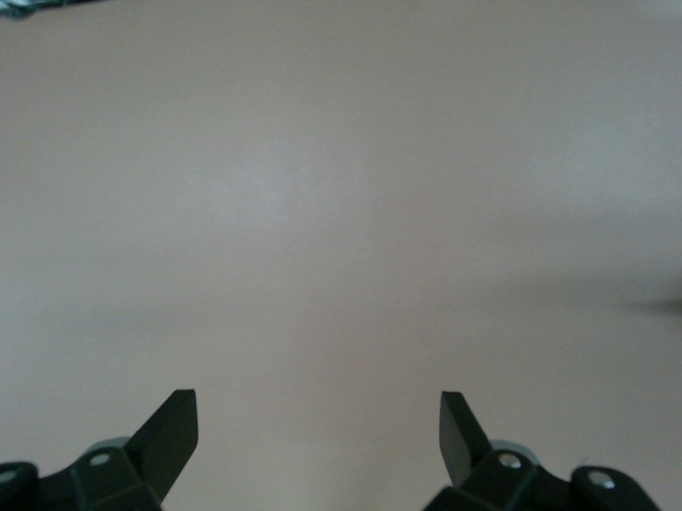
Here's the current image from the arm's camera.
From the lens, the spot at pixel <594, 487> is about 9.2 centimetres away.
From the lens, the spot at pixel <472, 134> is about 52.8 centimetres away.
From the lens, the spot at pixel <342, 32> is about 53.8 centimetres away.
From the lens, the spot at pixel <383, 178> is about 55.4 centimetres away.
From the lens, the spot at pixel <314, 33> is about 54.3 centimetres away.
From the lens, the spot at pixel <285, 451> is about 63.5 centimetres away.
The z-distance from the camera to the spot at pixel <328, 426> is 61.7 centimetres.
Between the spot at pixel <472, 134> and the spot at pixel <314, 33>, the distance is 24.7 centimetres.
